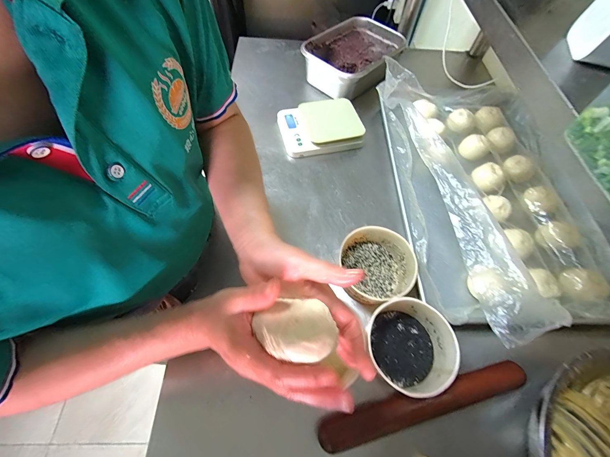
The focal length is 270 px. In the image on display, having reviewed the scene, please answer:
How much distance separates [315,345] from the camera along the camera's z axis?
0.684 ft

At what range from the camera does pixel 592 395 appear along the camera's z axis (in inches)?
16.70

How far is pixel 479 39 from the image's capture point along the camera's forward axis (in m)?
0.846

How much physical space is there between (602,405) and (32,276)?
736 mm

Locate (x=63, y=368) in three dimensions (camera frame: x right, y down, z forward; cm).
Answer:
(-23.1, 13.5, 25.6)

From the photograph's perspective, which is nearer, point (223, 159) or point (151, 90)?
point (151, 90)

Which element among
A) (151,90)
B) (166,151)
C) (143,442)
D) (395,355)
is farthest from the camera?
(143,442)

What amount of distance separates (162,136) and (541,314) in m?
0.494

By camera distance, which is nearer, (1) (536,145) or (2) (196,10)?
(2) (196,10)

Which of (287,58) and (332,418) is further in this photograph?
(287,58)

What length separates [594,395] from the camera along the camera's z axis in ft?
1.390

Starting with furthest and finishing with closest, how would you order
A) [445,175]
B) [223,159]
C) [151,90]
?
[445,175], [223,159], [151,90]

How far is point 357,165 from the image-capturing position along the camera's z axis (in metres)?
0.650

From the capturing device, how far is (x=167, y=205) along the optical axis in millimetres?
262

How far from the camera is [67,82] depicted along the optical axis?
0.154 metres

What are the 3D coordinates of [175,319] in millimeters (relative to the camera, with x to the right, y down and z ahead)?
(-131, 93, 272)

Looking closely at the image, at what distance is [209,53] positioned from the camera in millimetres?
276

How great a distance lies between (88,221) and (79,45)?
11.2cm

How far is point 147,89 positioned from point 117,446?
138.1 cm

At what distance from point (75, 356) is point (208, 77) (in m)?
0.314

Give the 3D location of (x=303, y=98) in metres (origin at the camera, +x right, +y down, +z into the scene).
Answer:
(-0.003, -0.379, 0.779)

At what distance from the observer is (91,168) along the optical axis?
0.615 feet

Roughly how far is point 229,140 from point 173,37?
12.6 centimetres
